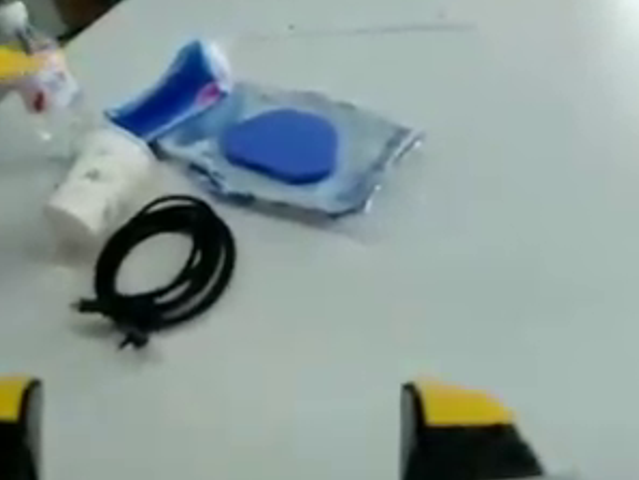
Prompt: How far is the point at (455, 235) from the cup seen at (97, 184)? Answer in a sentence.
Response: That's roughly 0.253m.

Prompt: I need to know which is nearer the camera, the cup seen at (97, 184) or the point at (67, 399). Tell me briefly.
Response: The point at (67, 399), I think.

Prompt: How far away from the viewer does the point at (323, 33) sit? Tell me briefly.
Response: Roughly 0.523m.

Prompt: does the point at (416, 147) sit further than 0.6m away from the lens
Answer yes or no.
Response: no

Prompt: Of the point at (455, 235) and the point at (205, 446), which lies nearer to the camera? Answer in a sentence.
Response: I'd say the point at (205, 446).

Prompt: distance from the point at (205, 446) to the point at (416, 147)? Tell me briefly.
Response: Estimated: 0.258m.

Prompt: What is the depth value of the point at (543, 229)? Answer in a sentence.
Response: It's 0.270m away.

